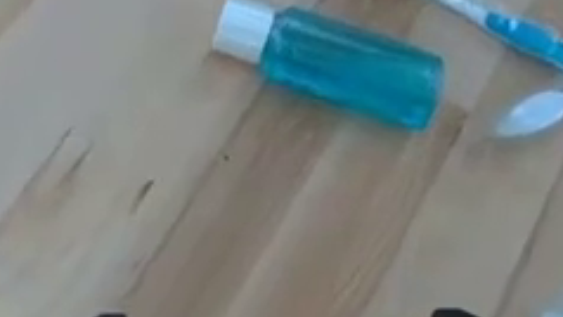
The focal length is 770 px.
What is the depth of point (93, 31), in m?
0.307
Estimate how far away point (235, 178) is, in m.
0.296
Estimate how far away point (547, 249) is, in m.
0.304
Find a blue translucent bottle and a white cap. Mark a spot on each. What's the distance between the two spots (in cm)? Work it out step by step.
Blue translucent bottle: pixel (320, 55), depth ≈ 29.7 cm
White cap: pixel (247, 17), depth ≈ 29.7 cm
Offset across the image ≈ 3.2 cm
Depth offset = 29.7 - 29.7 = 0.0 cm
Straight-line distance = sqrt(offset across the image^2 + depth offset^2) = sqrt(3.2^2 + 0.0^2) = 3.2 cm
